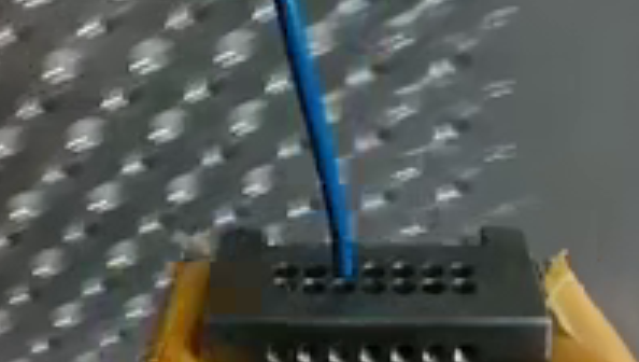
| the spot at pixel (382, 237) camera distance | 0.27 m. |
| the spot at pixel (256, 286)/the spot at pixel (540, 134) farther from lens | The spot at pixel (540, 134). |
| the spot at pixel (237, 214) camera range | 0.26 m. |
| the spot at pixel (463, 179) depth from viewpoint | 0.26 m. |
